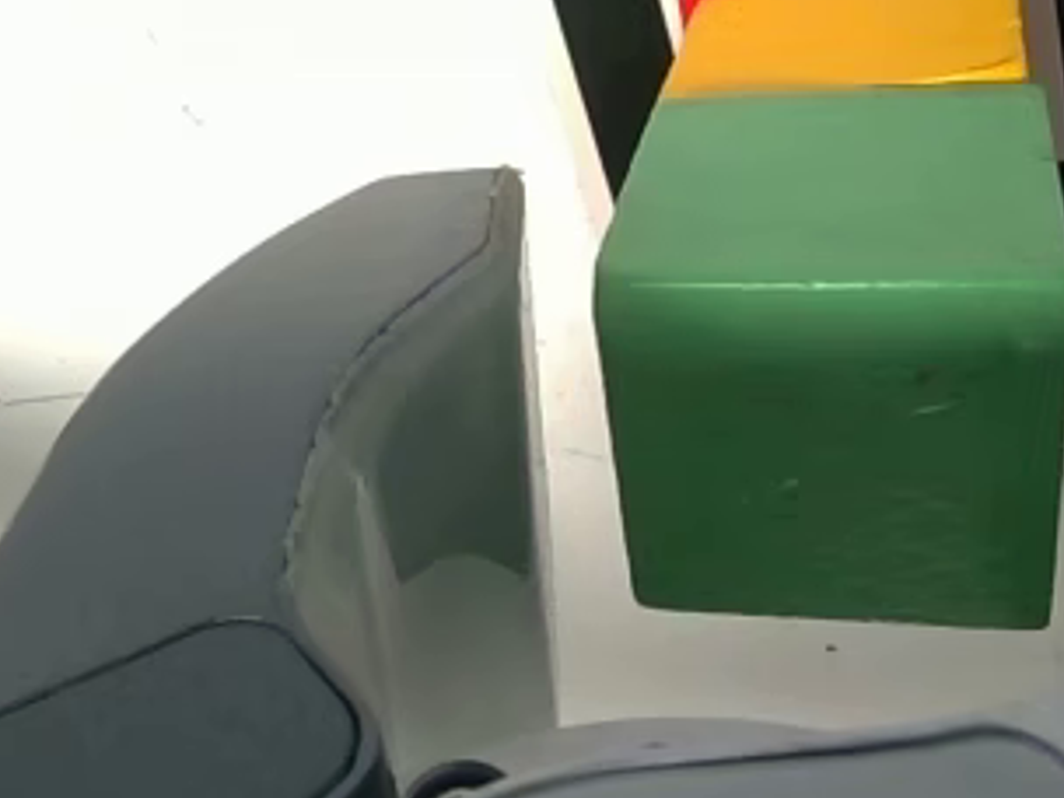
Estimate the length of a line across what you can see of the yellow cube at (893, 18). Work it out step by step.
Actual size ≈ 3.9 cm
Endpoints: (688, 27), (1020, 13)
Size in the image = √((1020 - 688)² + (27 - 13)²) = 332 px
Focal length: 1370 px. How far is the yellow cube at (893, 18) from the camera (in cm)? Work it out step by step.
Distance = focal length × actual size / size in the image = 1370 × 3.9 / 332 = 16.1 cm
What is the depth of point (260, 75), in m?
0.257
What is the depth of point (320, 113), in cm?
25.8
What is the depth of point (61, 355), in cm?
31.0
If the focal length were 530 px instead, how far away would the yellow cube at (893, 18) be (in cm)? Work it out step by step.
Distance = focal length × actual size / size in the image = 530 × 3.9 / 332 = 6.2 cm
